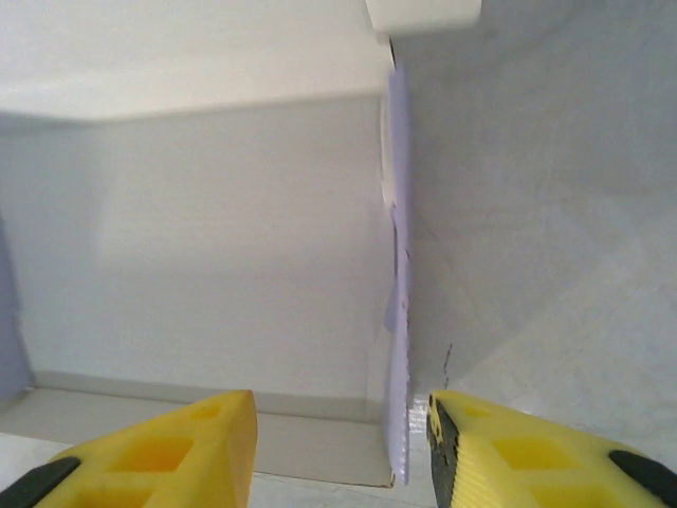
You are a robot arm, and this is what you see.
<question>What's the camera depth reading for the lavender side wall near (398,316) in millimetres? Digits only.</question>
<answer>160</answer>
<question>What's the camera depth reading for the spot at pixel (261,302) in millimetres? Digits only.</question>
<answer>176</answer>
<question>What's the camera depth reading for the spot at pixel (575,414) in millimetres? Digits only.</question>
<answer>153</answer>
